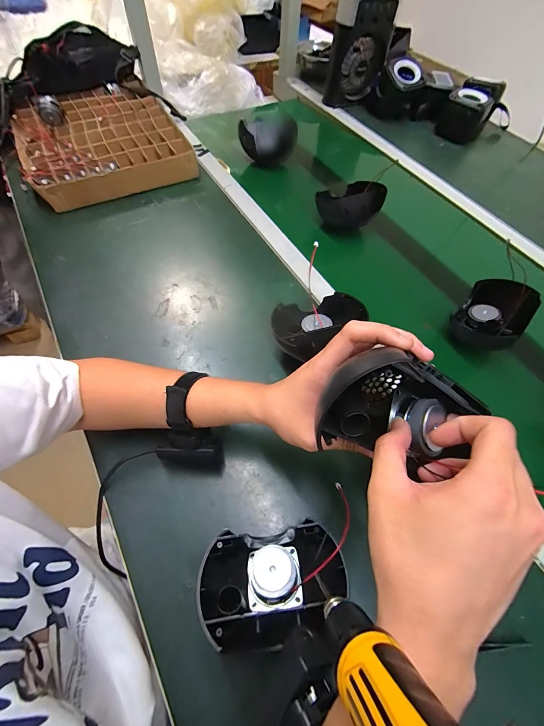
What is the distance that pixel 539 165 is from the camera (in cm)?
85.5

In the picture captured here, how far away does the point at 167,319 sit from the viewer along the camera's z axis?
0.494m

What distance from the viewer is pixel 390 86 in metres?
0.845

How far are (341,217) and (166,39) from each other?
85.3 centimetres

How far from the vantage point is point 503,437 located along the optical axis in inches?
6.92

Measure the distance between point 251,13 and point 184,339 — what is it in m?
1.256

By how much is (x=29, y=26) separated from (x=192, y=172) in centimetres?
82.0

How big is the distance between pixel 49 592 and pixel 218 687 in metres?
0.185

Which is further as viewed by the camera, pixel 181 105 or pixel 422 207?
pixel 422 207

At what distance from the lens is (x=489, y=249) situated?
0.984 meters

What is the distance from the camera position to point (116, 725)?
27.2cm

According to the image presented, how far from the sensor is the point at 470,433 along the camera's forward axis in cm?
19.2

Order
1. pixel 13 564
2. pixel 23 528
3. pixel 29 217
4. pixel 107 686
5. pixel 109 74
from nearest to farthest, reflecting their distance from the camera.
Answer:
pixel 13 564, pixel 23 528, pixel 107 686, pixel 29 217, pixel 109 74

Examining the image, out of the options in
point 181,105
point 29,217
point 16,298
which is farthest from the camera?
point 16,298

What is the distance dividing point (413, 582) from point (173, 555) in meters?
0.271

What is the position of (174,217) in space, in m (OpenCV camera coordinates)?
(-0.196, -0.292, 0.617)

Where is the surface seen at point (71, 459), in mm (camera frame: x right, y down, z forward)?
(-410, 198, 629)

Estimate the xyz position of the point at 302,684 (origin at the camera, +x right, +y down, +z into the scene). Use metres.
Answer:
(0.021, 0.217, 0.208)

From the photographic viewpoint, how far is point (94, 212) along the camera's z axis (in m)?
0.629

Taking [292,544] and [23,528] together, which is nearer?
[23,528]

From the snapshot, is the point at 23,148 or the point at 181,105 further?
the point at 181,105

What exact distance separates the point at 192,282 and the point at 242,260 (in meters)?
0.103

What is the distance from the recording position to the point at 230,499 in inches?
14.44
